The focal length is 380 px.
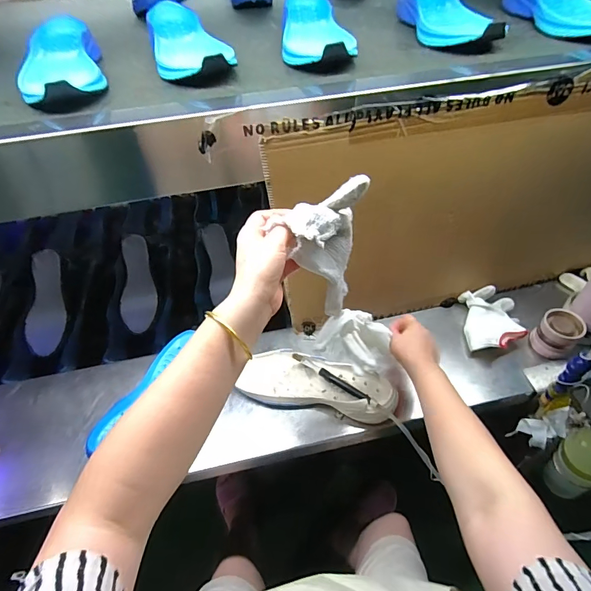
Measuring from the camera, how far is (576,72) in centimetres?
48.6

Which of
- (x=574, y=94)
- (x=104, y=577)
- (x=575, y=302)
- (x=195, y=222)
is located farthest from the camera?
(x=195, y=222)

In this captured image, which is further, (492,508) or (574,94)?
(574,94)

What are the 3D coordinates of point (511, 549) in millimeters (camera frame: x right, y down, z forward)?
(168, 197, 284)

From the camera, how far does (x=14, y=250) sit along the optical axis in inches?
42.66

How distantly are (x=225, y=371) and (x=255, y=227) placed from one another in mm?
152

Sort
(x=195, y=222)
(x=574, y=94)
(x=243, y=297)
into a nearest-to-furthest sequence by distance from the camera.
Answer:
(x=243, y=297) → (x=574, y=94) → (x=195, y=222)

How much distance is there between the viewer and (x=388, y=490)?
1.202m

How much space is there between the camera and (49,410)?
690 mm

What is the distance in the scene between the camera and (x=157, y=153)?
824mm

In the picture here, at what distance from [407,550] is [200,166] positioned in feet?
2.850

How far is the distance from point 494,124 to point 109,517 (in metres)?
0.602

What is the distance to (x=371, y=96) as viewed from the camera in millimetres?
467

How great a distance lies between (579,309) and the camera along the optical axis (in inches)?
25.70

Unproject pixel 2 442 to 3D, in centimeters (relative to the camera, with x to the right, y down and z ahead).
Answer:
(-50.1, 25.4, 67.1)

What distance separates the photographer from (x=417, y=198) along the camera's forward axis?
1.871 feet

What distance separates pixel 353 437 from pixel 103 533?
17.15 inches

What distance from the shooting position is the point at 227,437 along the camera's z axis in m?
0.640

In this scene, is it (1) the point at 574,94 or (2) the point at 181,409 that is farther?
(1) the point at 574,94

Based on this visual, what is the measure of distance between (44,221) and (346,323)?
103.5cm

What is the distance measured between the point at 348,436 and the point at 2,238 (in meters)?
1.091

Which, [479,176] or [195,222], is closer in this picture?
[479,176]

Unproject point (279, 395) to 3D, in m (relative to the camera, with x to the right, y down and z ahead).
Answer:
(-0.025, 0.169, 0.642)
